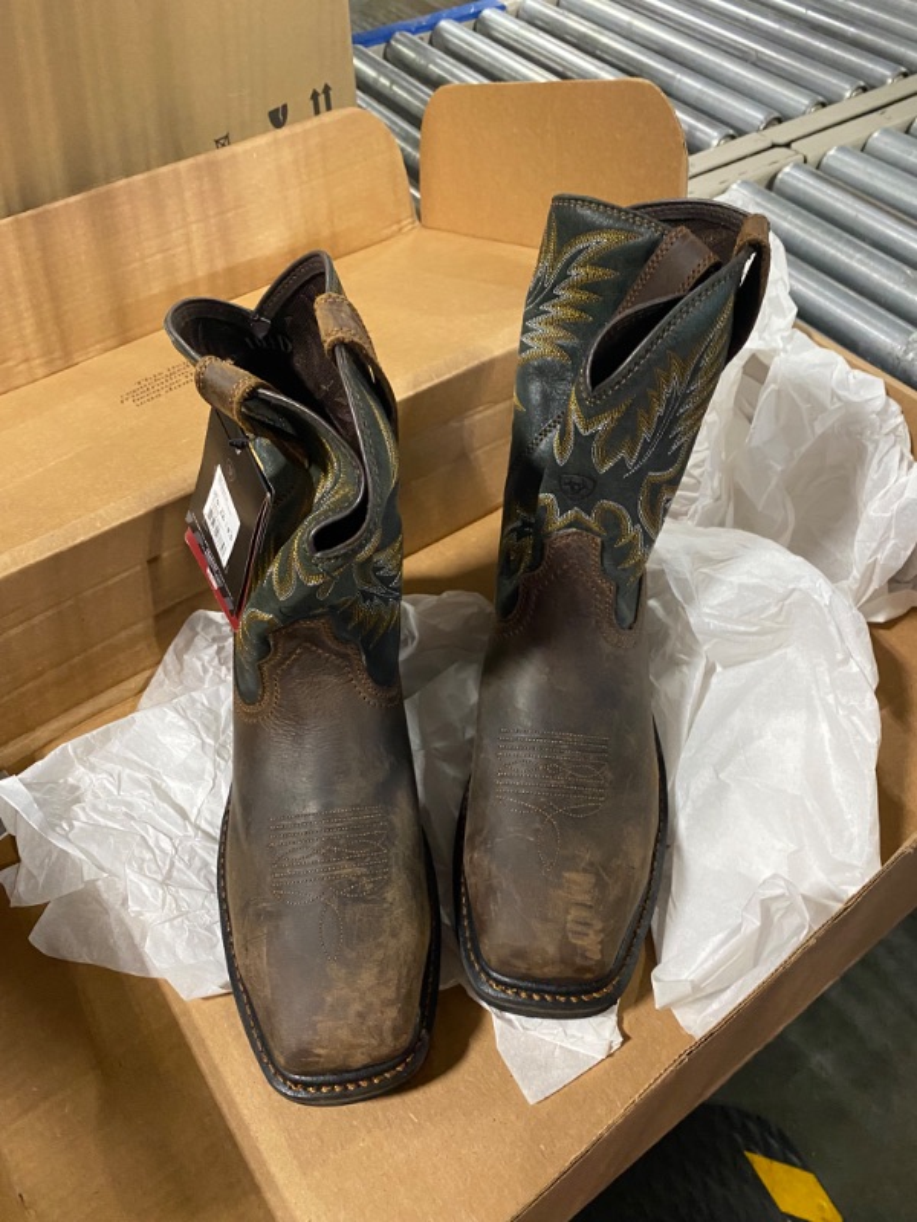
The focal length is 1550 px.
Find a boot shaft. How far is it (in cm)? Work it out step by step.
Location: (307, 459)
Edge pixels: (277, 281), (378, 682)
Apparent size = √((378 − 277)² + (682 − 281)²) = 414 px
Actual size ≈ 18.8 cm
Depth = focal length × actual size / apparent size = 1550 × 18.8 / 414 = 70.4 cm
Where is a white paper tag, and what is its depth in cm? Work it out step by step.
Location: (220, 517)
Edge pixels: (217, 468), (225, 562)
Apparent size = √((225 − 217)² + (562 − 468)²) = 94 px
Actual size ≈ 4.7 cm
Depth = focal length × actual size / apparent size = 1550 × 4.7 / 94 = 77.5 cm
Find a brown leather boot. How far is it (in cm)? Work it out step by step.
Location: (320, 706)
Edge pixels: (295, 266), (344, 1097)
Apparent size = √((344 − 295)² + (1097 − 266)²) = 832 px
Actual size ≈ 39.0 cm
Depth = focal length × actual size / apparent size = 1550 × 39.0 / 832 = 72.7 cm
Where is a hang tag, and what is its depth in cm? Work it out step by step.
Location: (228, 514)
Edge pixels: (226, 416), (233, 627)
Apparent size = √((233 − 226)² + (627 − 416)²) = 211 px
Actual size ≈ 10.4 cm
Depth = focal length × actual size / apparent size = 1550 × 10.4 / 211 = 76.4 cm
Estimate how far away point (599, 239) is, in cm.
76.2
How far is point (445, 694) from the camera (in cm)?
87.5
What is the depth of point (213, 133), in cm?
95.7
